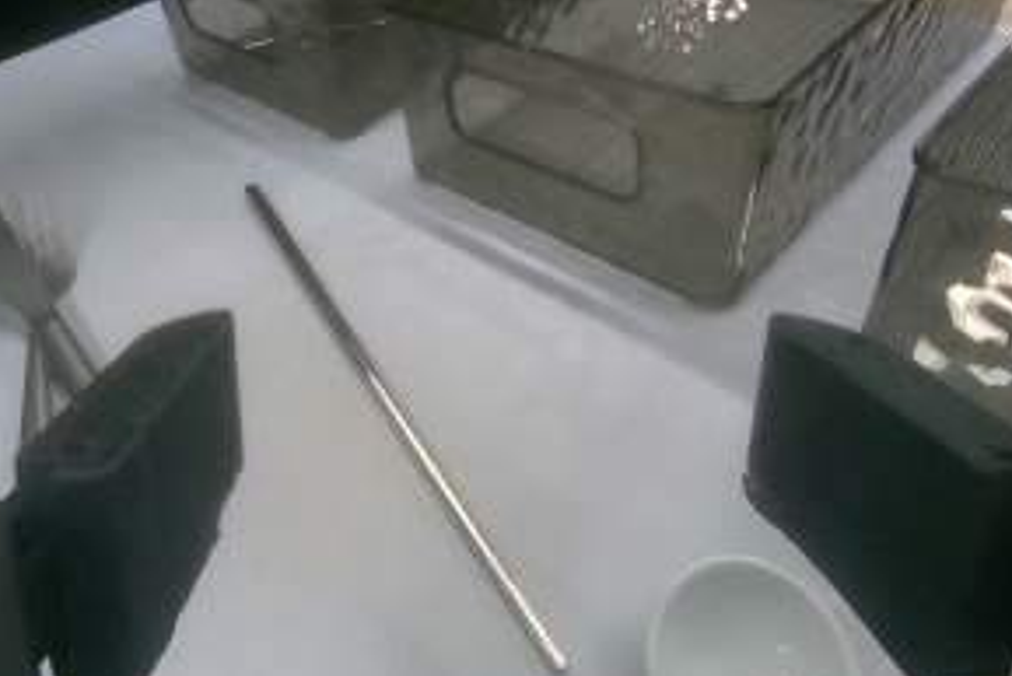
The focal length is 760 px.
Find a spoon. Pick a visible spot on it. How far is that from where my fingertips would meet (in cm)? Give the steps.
Where the fingertips would meet: pixel (486, 349), depth ≈ 11.2 cm
Spoon: pixel (751, 656), depth ≈ 16.2 cm
Ahead = object depth - fingertip depth = 16.2 - 11.2 = 5.0 cm
Right of the fingertips ≈ 6.1 cm
Down from the fingertips ≈ 6.9 cm
Straight-line distance = sqrt(ahead^2 + right^2 + down^2) = sqrt(5.0^2 + 6.1^2 + 6.9^2) = 10.5 cm
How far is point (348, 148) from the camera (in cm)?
36.0
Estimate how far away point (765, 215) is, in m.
0.237
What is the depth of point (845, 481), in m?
0.081
